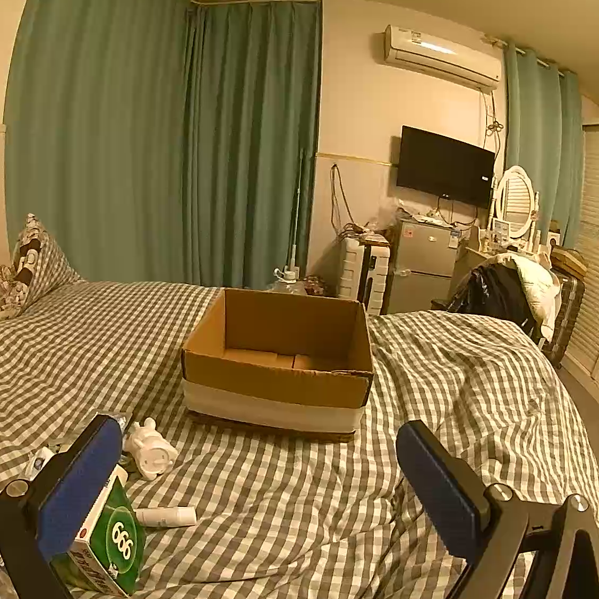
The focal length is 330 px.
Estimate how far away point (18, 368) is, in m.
0.459
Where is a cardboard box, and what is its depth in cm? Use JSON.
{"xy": [238, 345], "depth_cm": 55.6}
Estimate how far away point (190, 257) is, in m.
2.412
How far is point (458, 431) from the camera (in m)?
0.371
